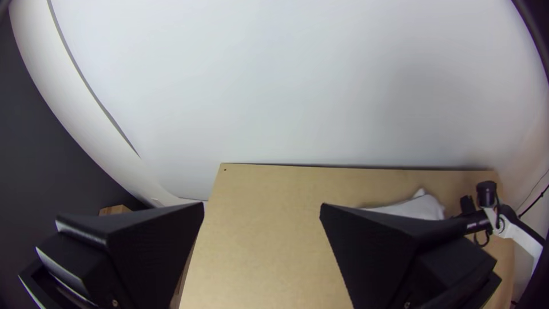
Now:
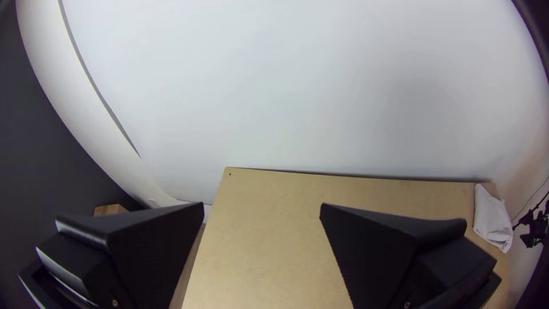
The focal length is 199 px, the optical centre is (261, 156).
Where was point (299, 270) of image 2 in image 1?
[294, 263]
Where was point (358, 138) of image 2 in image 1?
[350, 128]
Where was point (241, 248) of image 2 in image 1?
[236, 242]
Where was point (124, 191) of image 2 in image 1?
[128, 192]
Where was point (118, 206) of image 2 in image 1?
[121, 206]
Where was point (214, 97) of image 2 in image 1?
[204, 94]
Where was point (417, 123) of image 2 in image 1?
[410, 110]
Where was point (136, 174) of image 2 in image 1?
[138, 174]
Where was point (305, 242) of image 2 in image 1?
[299, 234]
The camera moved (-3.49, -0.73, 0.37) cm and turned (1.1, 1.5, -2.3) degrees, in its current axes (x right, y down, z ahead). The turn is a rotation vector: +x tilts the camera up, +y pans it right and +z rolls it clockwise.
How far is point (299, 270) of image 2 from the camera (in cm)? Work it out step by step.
Match in image 1: (294, 263)
Lens distortion: too large to triangulate
Depth by eye ~ 41.2 cm
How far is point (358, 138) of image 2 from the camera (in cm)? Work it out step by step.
Match in image 1: (350, 128)
Lens distortion: too large to triangulate
Depth by eye ~ 47.1 cm
